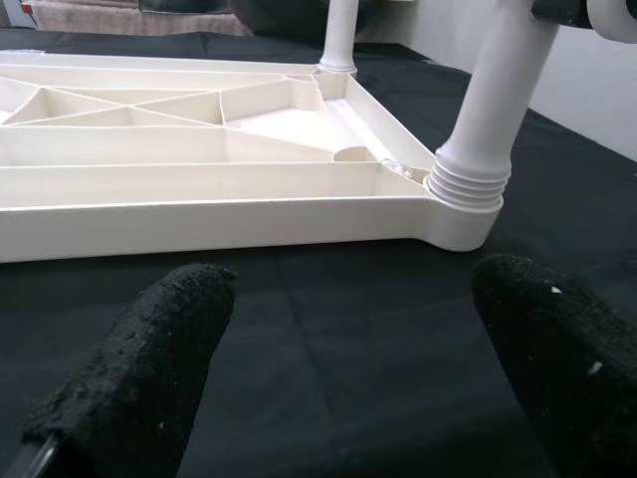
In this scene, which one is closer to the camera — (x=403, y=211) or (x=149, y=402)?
(x=149, y=402)

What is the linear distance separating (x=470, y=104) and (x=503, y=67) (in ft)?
0.08

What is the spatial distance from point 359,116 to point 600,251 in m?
0.26

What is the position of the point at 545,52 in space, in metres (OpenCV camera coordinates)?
(0.114, -0.096, 0.206)

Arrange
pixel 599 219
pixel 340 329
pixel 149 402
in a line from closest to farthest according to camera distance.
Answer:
pixel 149 402
pixel 340 329
pixel 599 219

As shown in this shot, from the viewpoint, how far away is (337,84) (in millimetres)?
472

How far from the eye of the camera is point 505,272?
0.09 metres

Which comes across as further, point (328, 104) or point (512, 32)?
point (328, 104)

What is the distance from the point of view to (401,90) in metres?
0.57

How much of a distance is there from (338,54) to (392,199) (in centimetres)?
31.0

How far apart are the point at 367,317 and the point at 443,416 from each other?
58 mm

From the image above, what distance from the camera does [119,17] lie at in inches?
32.65

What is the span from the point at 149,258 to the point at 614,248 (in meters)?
0.30

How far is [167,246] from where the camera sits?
221 millimetres

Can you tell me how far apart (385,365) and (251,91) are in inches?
12.21

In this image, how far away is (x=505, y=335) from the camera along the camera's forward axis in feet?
0.29

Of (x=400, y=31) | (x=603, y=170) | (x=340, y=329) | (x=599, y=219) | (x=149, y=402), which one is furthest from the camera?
(x=400, y=31)

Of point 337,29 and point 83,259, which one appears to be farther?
point 337,29

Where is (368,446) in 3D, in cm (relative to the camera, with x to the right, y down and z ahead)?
(1.8, 7.8, 15.3)

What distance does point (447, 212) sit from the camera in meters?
0.25

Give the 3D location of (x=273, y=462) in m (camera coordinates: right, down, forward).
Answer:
(-0.017, 0.079, 0.144)

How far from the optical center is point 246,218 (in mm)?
224

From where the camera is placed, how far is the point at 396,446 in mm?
155
